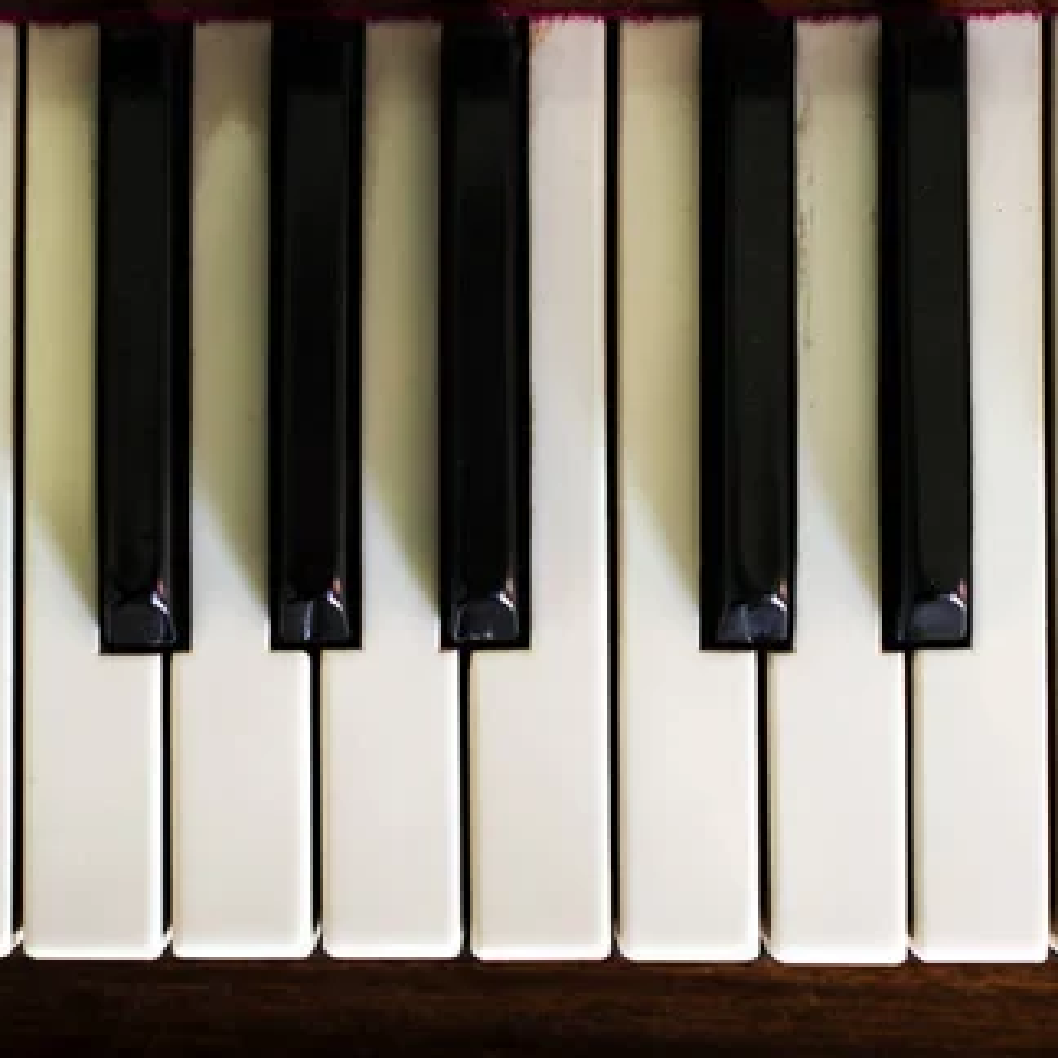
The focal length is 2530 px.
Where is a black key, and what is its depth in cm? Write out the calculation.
Position in the image: (749, 331)
Opposite edges: (742, 17), (749, 644)
Size in pixels = √((749 - 742)² + (644 - 17)²) = 627 px
Real size ≈ 9.8 cm
Distance = focal length × real size / size in pixels = 2530 × 9.8 / 627 = 39.5 cm
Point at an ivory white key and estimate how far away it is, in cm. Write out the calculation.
Position in the image: (1010, 553)
Opposite edges: (977, 958), (1017, 17)
Size in pixels = √((1017 - 977)² + (958 - 17)²) = 942 px
Real size ≈ 15.0 cm
Distance = focal length × real size / size in pixels = 2530 × 15.0 / 942 = 40.3 cm
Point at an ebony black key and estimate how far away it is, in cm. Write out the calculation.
Position in the image: (922, 337)
Opposite edges: (922, 17), (929, 644)
Size in pixels = √((929 - 922)² + (644 - 17)²) = 627 px
Real size ≈ 9.8 cm
Distance = focal length × real size / size in pixels = 2530 × 9.8 / 627 = 39.5 cm
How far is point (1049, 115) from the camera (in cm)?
40.4
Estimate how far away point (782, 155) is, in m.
0.395
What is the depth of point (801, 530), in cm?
40.1
